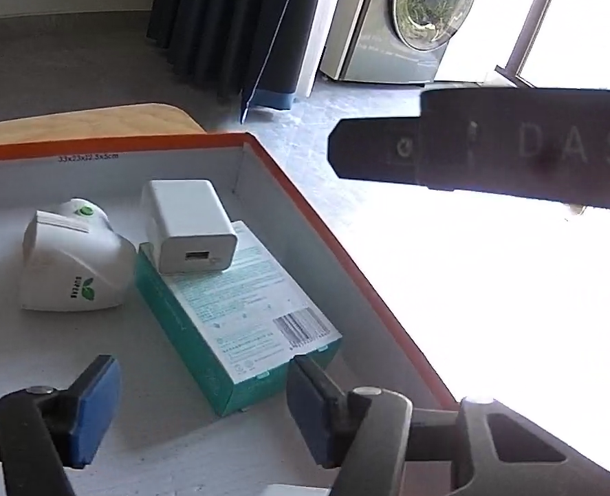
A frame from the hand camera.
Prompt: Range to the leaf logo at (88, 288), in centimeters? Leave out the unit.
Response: 23.1

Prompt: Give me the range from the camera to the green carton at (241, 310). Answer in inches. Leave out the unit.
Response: 9.9

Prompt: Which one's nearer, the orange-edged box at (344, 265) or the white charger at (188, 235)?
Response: white charger

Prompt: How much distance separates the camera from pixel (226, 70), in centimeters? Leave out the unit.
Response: 127.7

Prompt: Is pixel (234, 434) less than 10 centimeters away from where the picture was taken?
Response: no

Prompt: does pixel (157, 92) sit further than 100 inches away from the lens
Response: no

